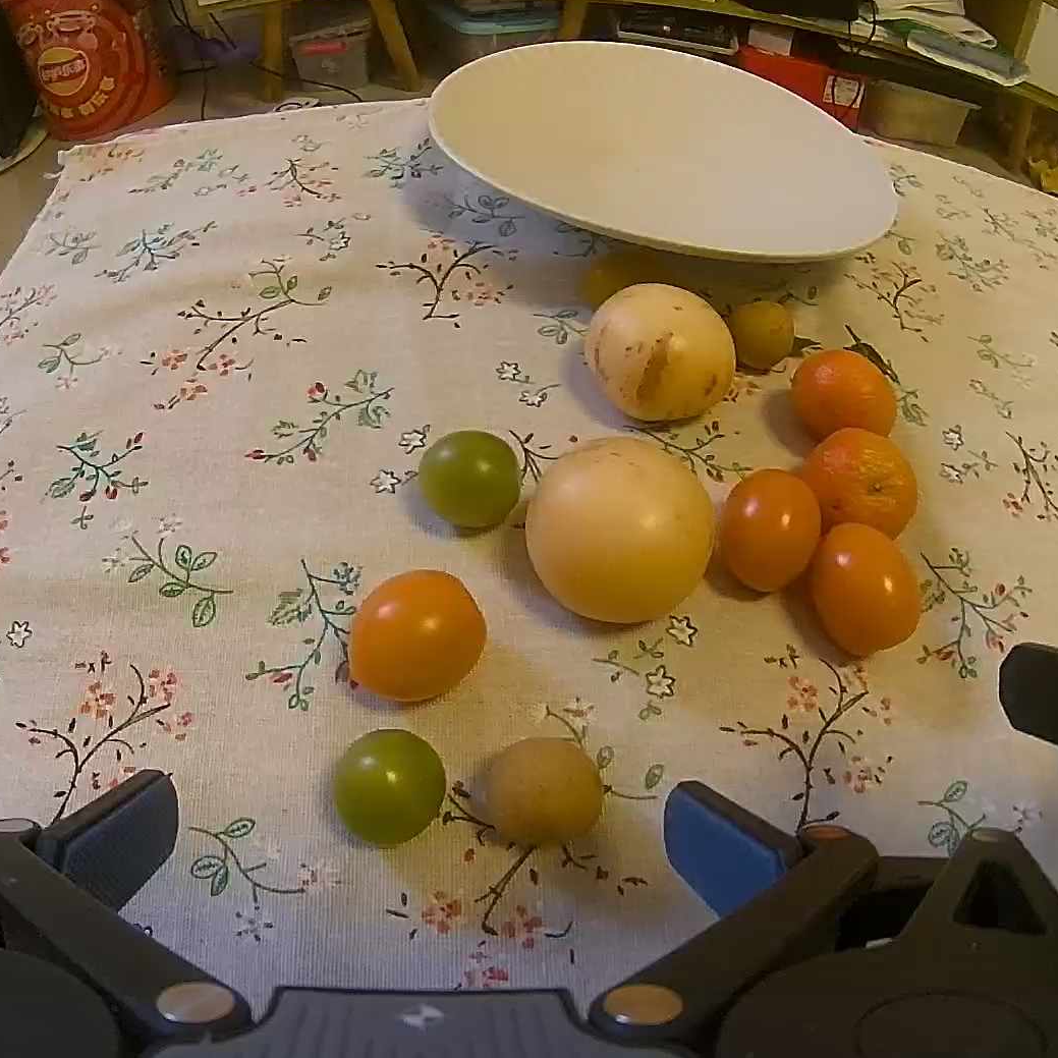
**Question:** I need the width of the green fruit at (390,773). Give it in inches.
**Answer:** Around 1.1 inches

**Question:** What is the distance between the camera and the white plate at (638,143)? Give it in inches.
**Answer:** Around 12.5 inches

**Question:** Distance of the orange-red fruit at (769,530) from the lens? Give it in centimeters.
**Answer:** Around 19.5 centimeters

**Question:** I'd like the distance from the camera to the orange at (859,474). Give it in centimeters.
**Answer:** Around 19.7 centimeters

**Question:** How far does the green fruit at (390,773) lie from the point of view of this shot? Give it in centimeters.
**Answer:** Around 17.0 centimeters

